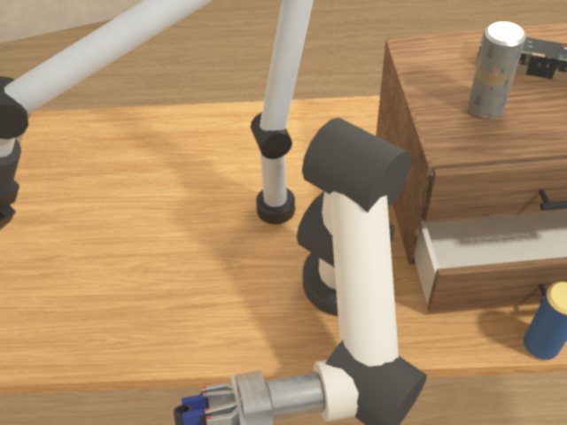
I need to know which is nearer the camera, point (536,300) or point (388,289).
Point (388,289)
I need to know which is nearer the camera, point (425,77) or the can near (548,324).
The can near (548,324)
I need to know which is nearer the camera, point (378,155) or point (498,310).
Point (378,155)
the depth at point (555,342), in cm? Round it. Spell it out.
Eighty-eight centimetres
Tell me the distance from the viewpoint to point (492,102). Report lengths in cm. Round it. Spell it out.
Ninety centimetres
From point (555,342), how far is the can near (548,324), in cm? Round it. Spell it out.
Four centimetres
